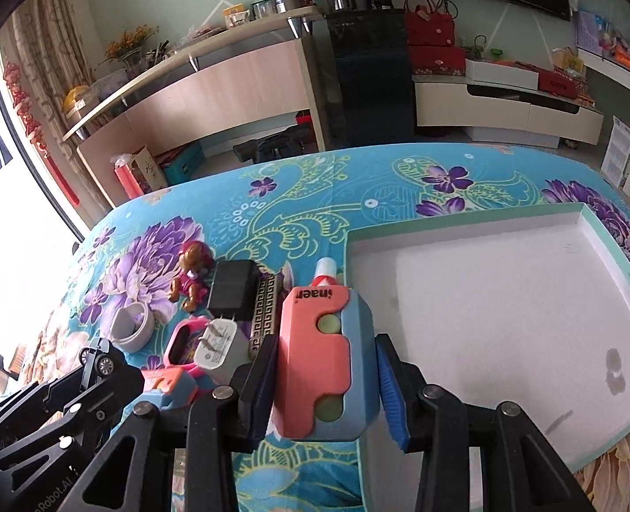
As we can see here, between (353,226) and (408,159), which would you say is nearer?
(353,226)

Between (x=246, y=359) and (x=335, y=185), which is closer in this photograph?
(x=246, y=359)

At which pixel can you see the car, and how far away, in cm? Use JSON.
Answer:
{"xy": [100, 359], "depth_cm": 10.1}

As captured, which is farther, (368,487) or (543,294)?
(543,294)

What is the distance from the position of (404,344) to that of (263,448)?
5.06 inches

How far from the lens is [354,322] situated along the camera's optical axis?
0.111 m

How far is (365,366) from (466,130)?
1.558 m

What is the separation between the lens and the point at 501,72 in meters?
0.865

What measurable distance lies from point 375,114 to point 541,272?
3.735ft

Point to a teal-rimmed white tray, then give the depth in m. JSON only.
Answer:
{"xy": [524, 304], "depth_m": 0.174}

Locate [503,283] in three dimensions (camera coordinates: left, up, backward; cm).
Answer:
(-16.4, -2.2, -19.4)

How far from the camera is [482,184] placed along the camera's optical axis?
0.284 metres

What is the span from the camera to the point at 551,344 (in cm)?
14.4

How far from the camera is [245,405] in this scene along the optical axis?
7.0 cm

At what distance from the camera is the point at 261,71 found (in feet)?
3.689

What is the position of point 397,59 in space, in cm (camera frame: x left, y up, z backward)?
(-33.6, 84.2, -89.1)

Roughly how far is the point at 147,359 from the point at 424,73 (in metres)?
1.520

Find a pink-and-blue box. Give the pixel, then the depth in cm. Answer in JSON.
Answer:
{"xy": [321, 366], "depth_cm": 9.8}

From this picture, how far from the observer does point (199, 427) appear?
0.189 feet

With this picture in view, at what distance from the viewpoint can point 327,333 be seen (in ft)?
0.354

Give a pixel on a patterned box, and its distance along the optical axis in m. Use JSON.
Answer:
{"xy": [266, 313], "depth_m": 0.223}

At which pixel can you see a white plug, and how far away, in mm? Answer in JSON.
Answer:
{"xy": [219, 348], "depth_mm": 177}
